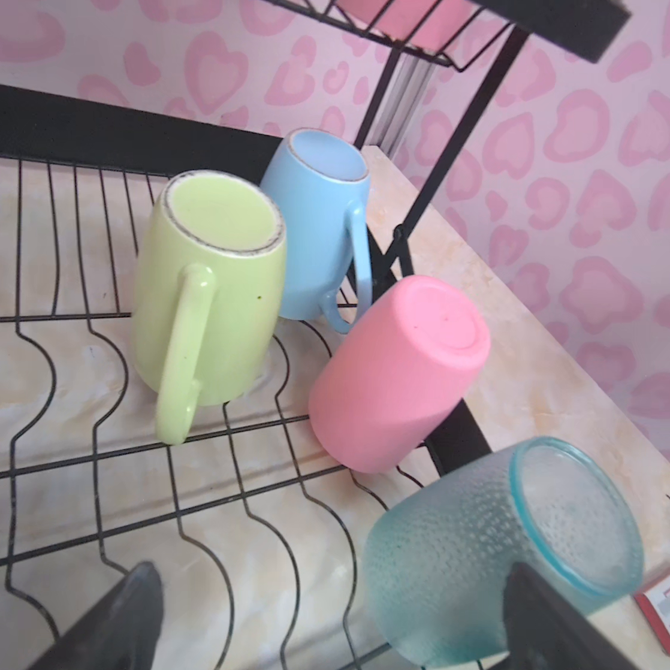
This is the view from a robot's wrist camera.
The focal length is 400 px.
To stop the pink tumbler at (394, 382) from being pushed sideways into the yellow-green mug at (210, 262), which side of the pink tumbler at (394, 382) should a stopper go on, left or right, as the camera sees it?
left
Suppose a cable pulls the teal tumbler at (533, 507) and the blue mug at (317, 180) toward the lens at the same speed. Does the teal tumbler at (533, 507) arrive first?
yes
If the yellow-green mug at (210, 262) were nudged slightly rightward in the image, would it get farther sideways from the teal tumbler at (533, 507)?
no
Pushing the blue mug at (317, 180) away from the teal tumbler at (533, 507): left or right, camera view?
left
